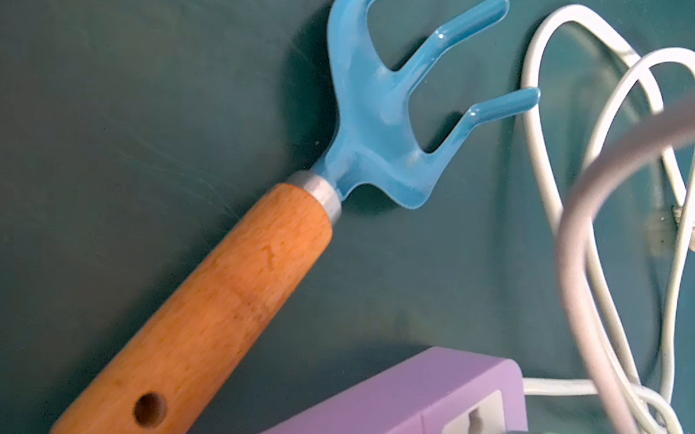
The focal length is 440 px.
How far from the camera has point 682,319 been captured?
380 mm

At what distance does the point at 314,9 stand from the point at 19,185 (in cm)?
9.7

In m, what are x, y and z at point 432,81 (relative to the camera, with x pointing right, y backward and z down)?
(0.030, -0.180, -0.046)

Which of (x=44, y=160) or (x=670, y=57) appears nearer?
(x=44, y=160)

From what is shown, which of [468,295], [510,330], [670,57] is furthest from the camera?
[670,57]

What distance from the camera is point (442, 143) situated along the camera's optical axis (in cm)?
17.6

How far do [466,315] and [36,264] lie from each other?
0.518 ft

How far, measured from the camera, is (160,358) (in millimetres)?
84

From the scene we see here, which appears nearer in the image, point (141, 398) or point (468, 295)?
point (141, 398)

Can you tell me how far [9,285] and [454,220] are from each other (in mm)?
154

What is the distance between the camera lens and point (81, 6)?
0.315 feet

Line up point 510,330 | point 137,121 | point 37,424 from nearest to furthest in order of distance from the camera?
point 37,424
point 137,121
point 510,330

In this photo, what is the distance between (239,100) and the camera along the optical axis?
0.400 feet

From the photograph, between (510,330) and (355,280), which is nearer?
(355,280)

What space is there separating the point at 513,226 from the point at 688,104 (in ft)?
0.422

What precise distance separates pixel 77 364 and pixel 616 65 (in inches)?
12.65

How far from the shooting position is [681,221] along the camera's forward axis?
34.8 cm

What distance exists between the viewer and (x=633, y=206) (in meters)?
0.318

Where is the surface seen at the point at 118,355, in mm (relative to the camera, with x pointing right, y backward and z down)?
(-49, -85, 28)

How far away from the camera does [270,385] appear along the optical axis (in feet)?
0.402

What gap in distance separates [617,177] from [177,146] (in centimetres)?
9.9

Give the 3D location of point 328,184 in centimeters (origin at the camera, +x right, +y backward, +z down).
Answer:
(-0.6, -12.0, -0.7)

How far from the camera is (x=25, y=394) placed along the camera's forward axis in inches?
3.17
